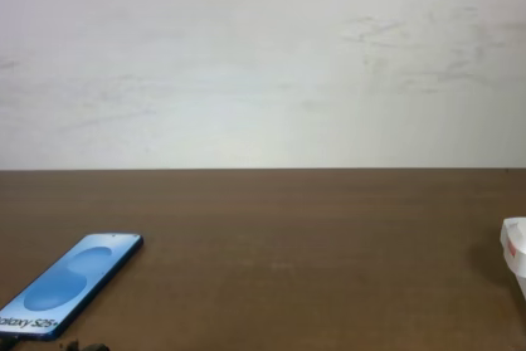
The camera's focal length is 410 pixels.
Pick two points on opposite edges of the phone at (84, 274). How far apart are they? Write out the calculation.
True size ≈ 15.7 cm
Edge pixels: (13, 336), (132, 234)
Apparent size = √((132 - 13)² + (336 - 234)²) = 157 px
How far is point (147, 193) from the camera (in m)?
0.594
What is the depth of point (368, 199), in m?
0.542
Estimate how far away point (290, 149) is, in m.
0.630
